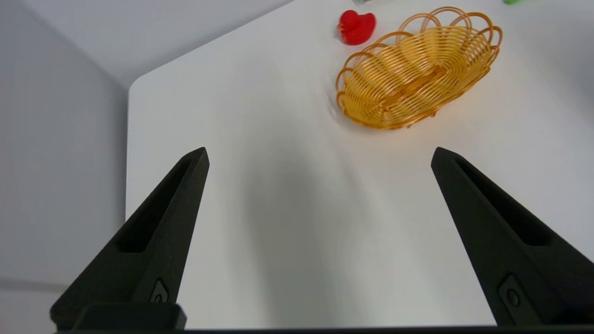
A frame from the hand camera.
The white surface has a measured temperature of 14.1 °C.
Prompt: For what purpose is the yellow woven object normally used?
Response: It is normally used to hold small items such as bread or fruit.

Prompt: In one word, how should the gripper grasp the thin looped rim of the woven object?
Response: Gently

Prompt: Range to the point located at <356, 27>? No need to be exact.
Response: Approximately 16 inches

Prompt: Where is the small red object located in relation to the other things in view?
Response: The small red object is on the white surface next to the yellow basket.

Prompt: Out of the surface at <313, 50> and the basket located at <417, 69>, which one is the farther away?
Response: The surface at <313, 50>

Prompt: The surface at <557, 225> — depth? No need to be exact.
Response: Approximately 10 inches

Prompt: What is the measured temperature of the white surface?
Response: 14.1 °C

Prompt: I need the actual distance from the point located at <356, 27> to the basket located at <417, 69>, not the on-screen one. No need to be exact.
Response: Approximately 4 inches

